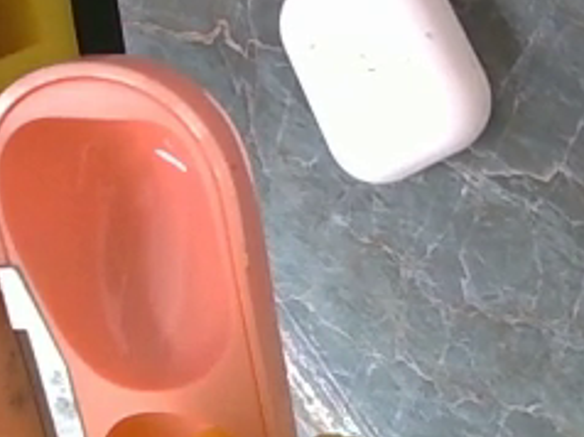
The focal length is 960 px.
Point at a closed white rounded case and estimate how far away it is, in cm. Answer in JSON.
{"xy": [386, 57], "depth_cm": 23.7}
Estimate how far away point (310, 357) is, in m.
0.27
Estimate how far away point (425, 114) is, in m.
0.23
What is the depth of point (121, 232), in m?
0.08
